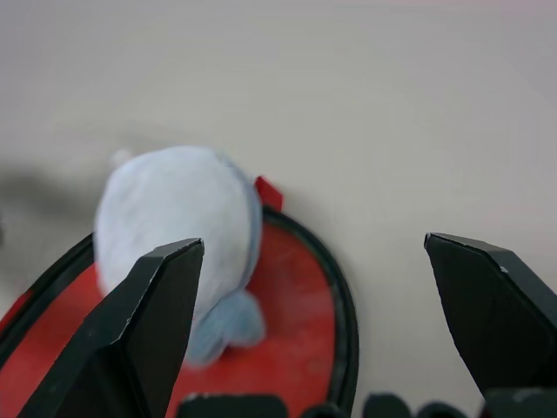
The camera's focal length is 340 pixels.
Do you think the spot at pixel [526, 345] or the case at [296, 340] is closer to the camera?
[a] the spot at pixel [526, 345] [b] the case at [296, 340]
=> a
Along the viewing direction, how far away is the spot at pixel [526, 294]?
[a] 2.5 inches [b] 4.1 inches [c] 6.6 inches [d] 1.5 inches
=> a
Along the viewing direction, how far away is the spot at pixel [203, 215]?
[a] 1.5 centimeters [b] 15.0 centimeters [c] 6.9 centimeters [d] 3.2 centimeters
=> b
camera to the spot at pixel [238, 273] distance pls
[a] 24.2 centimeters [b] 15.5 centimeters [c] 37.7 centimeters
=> b
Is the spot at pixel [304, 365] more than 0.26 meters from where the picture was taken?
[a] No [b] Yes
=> a
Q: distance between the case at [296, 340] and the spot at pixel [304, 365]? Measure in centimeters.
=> 1.1 centimeters
